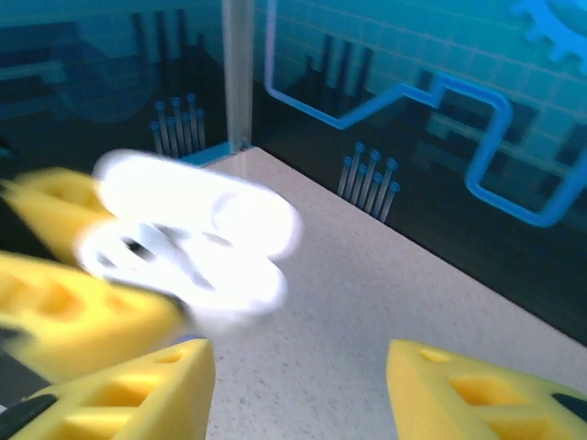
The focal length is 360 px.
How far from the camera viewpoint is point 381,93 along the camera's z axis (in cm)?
61.0

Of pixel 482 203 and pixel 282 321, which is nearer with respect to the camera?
pixel 282 321

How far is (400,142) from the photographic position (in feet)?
2.040

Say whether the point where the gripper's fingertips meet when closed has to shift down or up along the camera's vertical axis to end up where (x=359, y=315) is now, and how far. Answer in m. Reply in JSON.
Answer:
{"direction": "down", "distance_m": 0.105}

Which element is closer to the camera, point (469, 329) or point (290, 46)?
point (469, 329)

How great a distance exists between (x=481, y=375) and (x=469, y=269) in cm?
61.9

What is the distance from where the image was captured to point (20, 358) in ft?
0.292

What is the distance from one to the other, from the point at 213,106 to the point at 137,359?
83.2 cm

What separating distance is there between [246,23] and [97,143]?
39.0 cm

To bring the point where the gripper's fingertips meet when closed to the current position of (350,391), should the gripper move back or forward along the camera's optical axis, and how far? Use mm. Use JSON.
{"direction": "forward", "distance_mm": 361}

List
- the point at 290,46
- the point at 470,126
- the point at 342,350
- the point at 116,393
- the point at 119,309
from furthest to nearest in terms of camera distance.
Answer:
the point at 290,46
the point at 470,126
the point at 342,350
the point at 119,309
the point at 116,393

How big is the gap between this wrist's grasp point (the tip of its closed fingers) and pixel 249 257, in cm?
3.5

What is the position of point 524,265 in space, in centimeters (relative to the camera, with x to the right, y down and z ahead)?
(35.7, 6.5, 55.4)

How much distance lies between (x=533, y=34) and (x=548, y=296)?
1.230 feet

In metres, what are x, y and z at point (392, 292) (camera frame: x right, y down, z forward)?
(0.158, 0.112, 0.582)

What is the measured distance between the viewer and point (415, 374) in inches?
2.85

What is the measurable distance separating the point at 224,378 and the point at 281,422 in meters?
0.089

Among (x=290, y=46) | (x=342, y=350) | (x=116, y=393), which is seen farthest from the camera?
(x=290, y=46)

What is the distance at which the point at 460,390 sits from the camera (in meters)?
0.071

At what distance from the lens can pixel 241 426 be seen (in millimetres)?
411

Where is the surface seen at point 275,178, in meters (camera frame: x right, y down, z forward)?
(-0.043, -0.101, 0.800)

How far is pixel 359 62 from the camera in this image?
61.5 centimetres

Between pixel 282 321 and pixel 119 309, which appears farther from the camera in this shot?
pixel 282 321

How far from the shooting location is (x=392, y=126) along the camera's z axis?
2.035 feet

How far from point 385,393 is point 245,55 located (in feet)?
2.338

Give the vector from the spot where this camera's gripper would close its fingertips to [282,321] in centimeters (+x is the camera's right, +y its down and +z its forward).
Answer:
(-2.0, 10.8, 43.1)

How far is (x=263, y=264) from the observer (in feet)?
0.370
